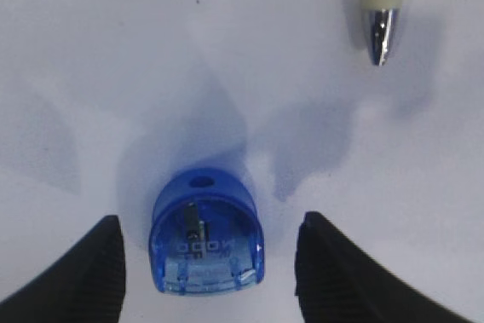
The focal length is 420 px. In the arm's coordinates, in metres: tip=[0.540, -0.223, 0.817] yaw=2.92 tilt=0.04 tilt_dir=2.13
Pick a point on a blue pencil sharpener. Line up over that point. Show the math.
Blue pencil sharpener: at (205, 234)
Going straight down, the gripper lands at: (208, 217)
Offset right in the image ~ -0.001 m
Offset up in the image ~ -0.006 m
Image right, in the arm's axes = (cos(yaw), sin(yaw)) = (cos(2.92), sin(2.92)) = (-0.976, 0.220)
Image up, in the arm's axes = (-sin(yaw), cos(yaw)) = (-0.220, -0.976)
Move = offset right * image right + offset up * image up = -0.001 * (-0.976, 0.220) + (-0.006) * (-0.220, -0.976) = (0.002, 0.006) m
Goal = tip + move = (0.540, -0.223) + (0.002, 0.006) = (0.542, -0.217) m
Length of the move = sqrt(0.002**2 + 0.006**2) = 0.006 m
Lined up to begin with (within 0.02 m)? 0.006 < 0.02, so yes
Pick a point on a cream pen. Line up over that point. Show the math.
Cream pen: at (381, 1)
Going straight down, the gripper lands at: (208, 217)
Offset right in the image ~ 0.047 m
Offset up in the image ~ 0.060 m
Image right, in the arm's axes = (cos(yaw), sin(yaw)) = (cos(2.92), sin(2.92)) = (-0.976, 0.220)
Image up, in the arm's axes = (-sin(yaw), cos(yaw)) = (-0.220, -0.976)
Move = offset right * image right + offset up * image up = 0.047 * (-0.976, 0.220) + 0.060 * (-0.220, -0.976) = (-0.059, -0.048) m
Goal = tip + move = (0.540, -0.223) + (-0.059, -0.048) = (0.481, -0.271) m
Length of the move = sqrt((-0.059)**2 + (-0.048)**2) = 0.076 m
Lined up to begin with (within 0.02 m)? 0.076 >= 0.02, so no
